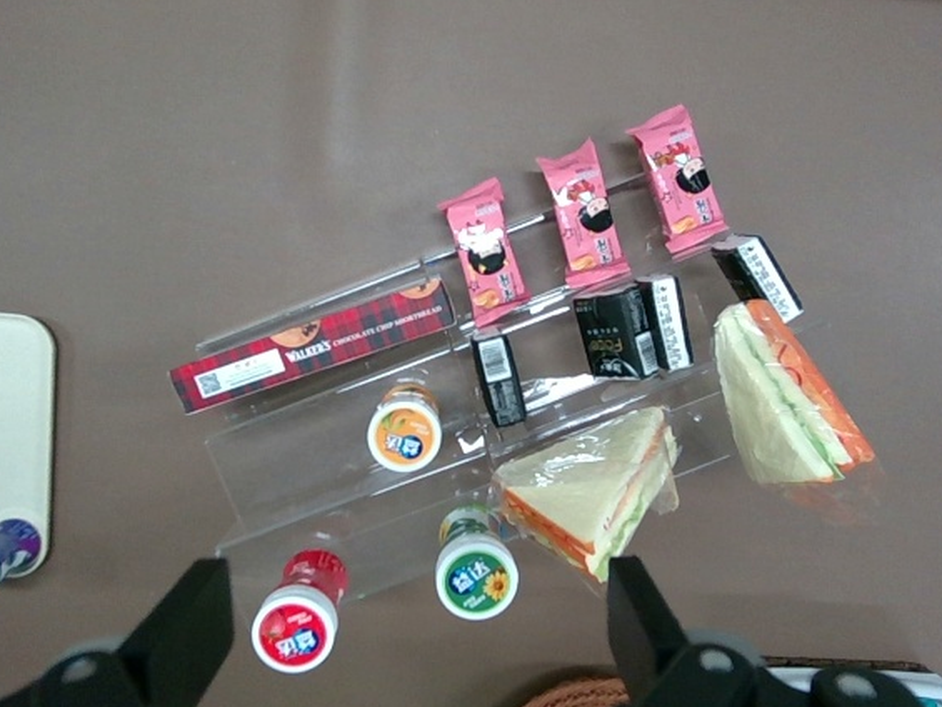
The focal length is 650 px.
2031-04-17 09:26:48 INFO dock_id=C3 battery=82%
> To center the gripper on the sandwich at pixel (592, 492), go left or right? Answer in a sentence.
I'd say right.
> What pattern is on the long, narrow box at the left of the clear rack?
Red and black plaid
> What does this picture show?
Packaged snacks, small round-lidded bottles and wrapped sandwiches are arranged on a clear plastic rack on a brownish-grey surface, with black gripper fingers at the bottom edge.
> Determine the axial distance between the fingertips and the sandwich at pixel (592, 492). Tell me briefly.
Approximately 10.4 inches.
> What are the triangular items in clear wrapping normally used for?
Eating as a snack or meal
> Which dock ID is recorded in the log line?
The recorded dock ID is C3.
